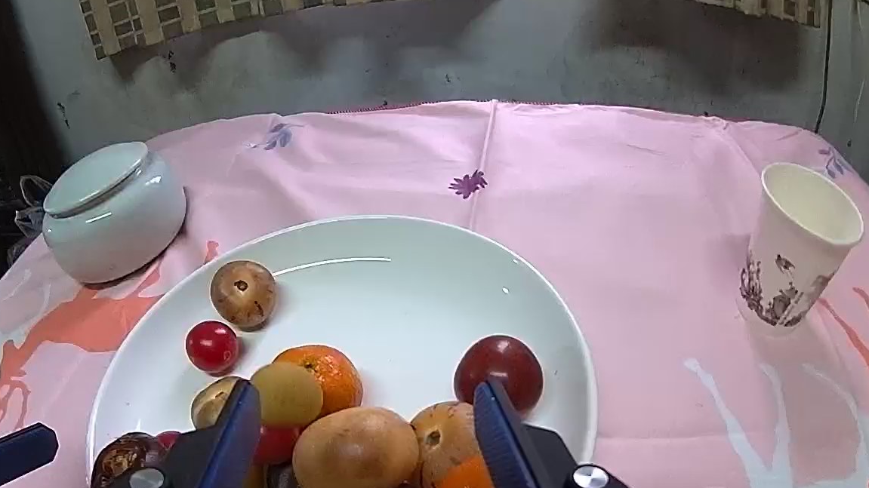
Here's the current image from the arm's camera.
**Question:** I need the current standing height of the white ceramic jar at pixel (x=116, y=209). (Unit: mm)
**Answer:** 78 mm.

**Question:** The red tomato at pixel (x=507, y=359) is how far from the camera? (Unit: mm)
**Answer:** 189 mm.

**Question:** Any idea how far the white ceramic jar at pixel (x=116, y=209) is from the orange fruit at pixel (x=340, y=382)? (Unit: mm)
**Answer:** 246 mm.

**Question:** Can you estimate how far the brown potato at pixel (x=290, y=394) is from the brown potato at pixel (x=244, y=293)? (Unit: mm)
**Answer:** 101 mm.

